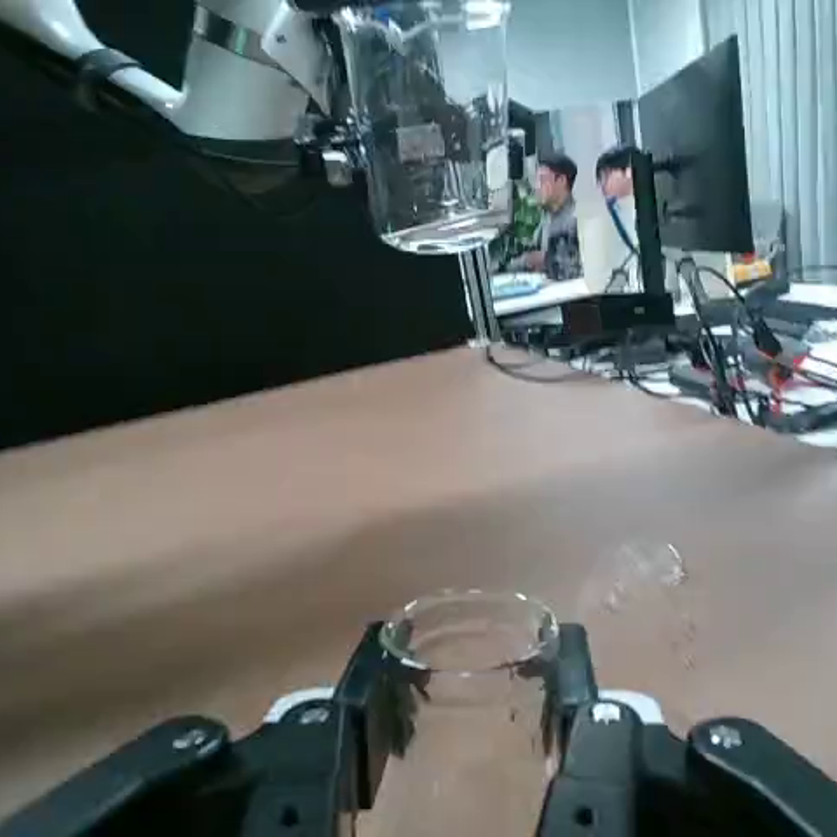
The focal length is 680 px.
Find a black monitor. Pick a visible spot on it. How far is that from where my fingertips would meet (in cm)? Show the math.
Where the fingertips would meet: pixel (479, 657), depth ≈ 15.6 cm
Black monitor: pixel (691, 117), depth ≈ 117.0 cm
Ahead = object depth − fingertip depth = 117.0 − 15.6 = 101.4 cm
Right of the fingertips ≈ 31.3 cm
Down from the fingertips ≈ -58.4 cm
Straight-line distance = √(ahead² + right² + down²) = √(101.4² + 31.3² + (-58.4)²) = 121.1 cm
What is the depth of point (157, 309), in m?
1.272
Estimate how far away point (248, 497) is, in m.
0.743
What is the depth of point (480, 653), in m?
0.145
